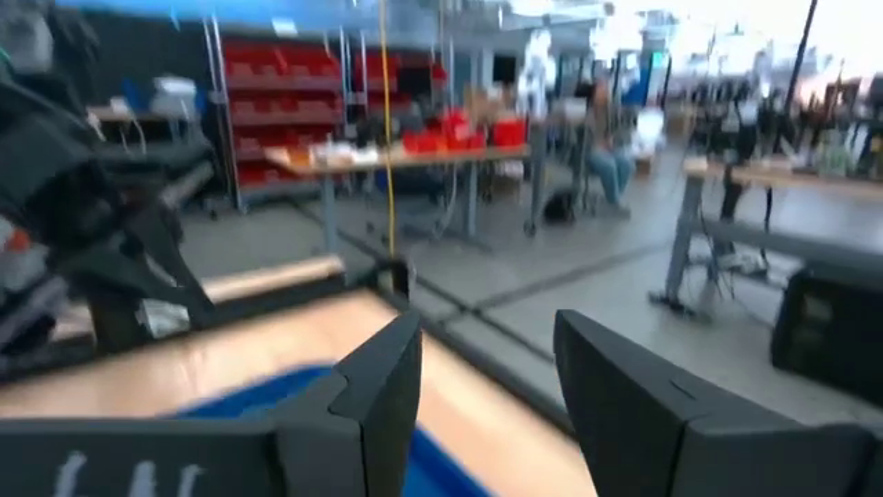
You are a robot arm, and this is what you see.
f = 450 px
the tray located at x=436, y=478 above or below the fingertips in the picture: below
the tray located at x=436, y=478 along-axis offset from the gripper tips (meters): 0.21
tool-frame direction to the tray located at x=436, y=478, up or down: down
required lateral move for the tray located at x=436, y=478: left
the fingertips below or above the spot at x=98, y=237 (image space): below
